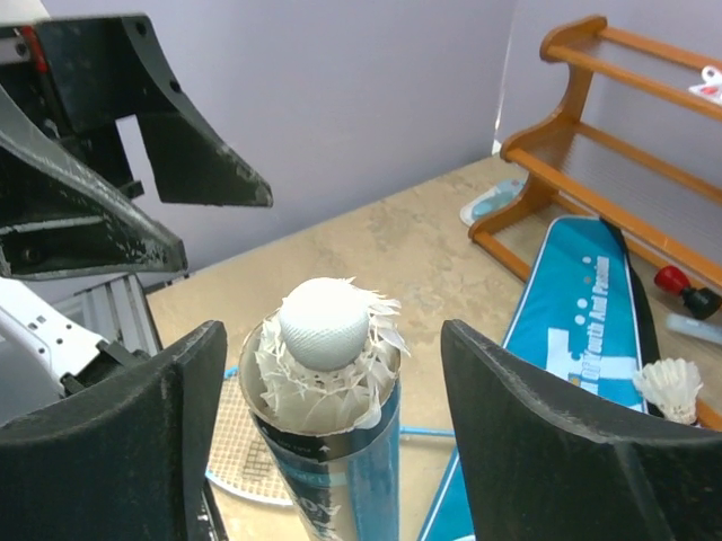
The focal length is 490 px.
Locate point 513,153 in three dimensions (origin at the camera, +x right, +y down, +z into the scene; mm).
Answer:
(213, -163, 697)

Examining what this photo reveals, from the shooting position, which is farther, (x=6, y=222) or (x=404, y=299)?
(x=404, y=299)

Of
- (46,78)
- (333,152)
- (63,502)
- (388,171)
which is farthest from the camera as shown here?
(388,171)

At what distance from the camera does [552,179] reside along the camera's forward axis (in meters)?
0.65

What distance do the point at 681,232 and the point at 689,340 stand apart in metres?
0.14

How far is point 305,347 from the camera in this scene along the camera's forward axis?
0.14m

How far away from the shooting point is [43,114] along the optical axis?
0.22 m

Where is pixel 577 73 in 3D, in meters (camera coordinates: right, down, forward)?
(0.294, -0.268, 0.682)

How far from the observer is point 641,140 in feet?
2.27

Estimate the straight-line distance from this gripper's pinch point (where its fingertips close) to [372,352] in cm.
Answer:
2.7

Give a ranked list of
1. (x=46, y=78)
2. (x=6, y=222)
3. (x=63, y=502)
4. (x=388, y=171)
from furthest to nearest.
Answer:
1. (x=388, y=171)
2. (x=46, y=78)
3. (x=6, y=222)
4. (x=63, y=502)

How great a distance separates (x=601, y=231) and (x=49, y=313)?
0.72 meters

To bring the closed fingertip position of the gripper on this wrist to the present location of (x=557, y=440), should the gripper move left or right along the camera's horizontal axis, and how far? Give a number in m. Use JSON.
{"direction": "right", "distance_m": 0.037}

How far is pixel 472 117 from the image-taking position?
37.26 inches

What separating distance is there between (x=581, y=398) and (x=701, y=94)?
57.1 cm

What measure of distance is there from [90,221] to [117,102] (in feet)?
0.31

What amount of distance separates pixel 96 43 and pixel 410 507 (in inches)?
19.63

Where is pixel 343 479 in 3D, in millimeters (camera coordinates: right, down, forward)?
(-7, 85, 198)

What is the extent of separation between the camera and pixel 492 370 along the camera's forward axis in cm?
10.2

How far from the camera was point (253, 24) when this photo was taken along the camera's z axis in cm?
65.0

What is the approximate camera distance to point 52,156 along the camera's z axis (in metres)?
0.18

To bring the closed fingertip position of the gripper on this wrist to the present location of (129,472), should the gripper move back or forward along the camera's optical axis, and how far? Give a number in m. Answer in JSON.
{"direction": "back", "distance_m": 0.072}

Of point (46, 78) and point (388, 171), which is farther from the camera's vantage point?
point (388, 171)

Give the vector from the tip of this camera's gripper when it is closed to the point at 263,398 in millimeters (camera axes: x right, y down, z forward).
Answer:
(-28, 30, 30)

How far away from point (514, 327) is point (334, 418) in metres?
0.52

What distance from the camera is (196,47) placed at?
632 mm

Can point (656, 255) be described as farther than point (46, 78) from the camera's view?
Yes
